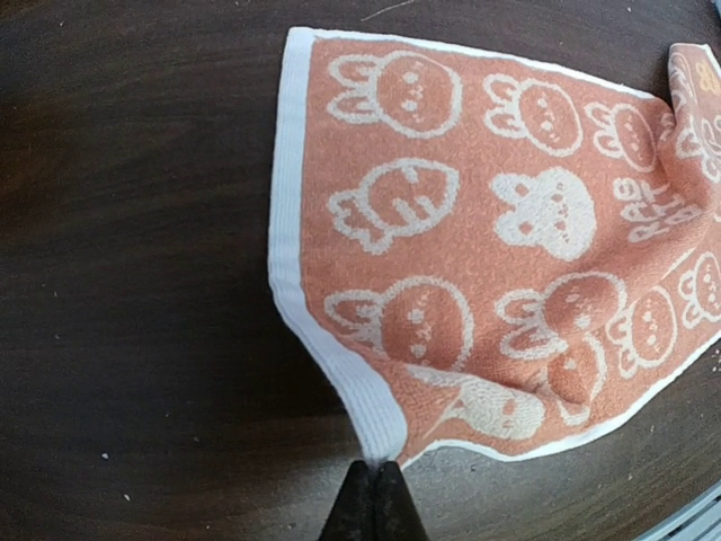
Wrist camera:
| the towel located at 486,224 depth (from camera) (m) | 0.170 |
| the surface at 231,124 camera distance (m) | 0.158 |
| the surface at 482,316 distance from the towel located at 486,224 (m) | 0.042 |
| more remote of the surface at 334,356 and the surface at 489,517 | surface at 489,517 |
| the surface at 489,517 → the surface at 231,124 length (m) | 0.230 |
| the surface at 482,316 depth value (m) | 0.164 |
| the surface at 572,244 depth (from camera) (m) | 0.176 |
| the surface at 490,280 distance from lens (m) | 0.166 |
